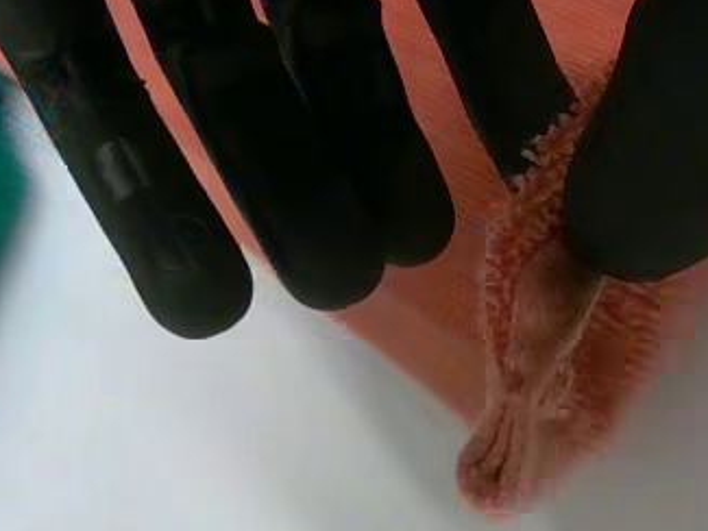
Are the camera and point [293, 360] separated by more than 5 in? Yes.
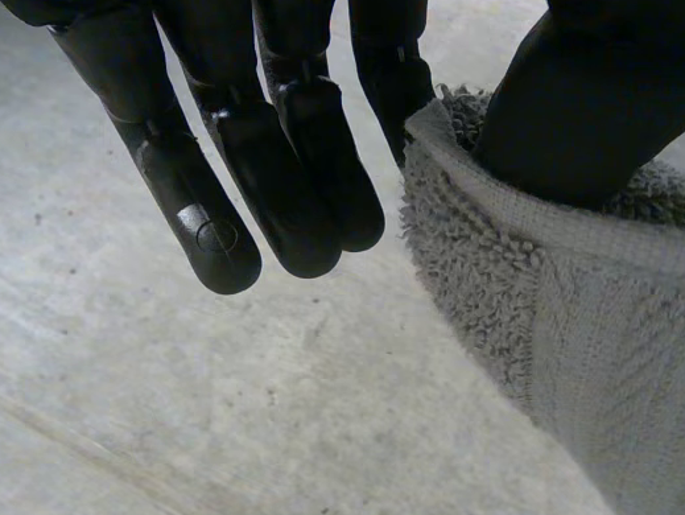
Are the camera and point [440, 448] separated by more than 60 in? No.
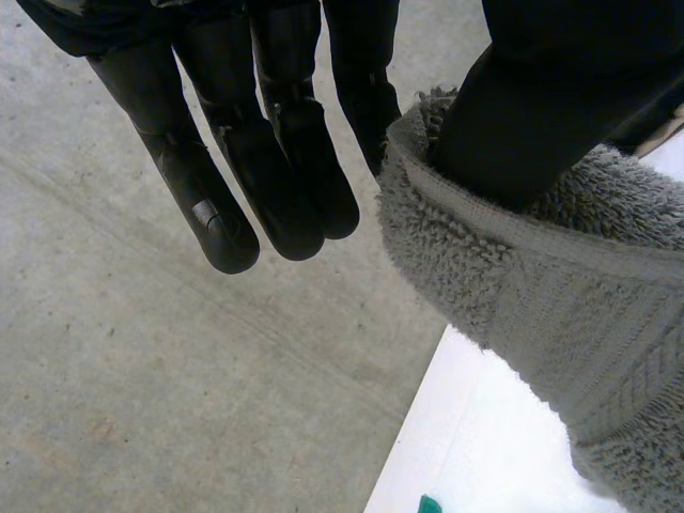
Are the camera and point [14, 214] separated by more than 50 in? No.
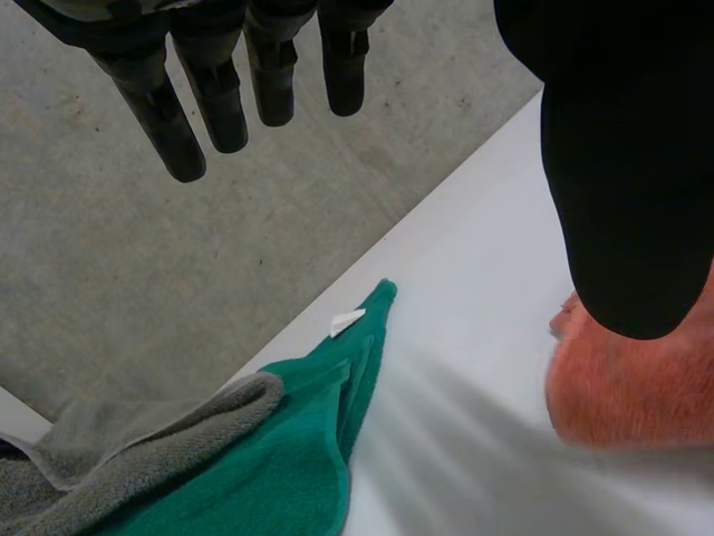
Are the camera and point [202, 379] separated by more than 60 in? No.
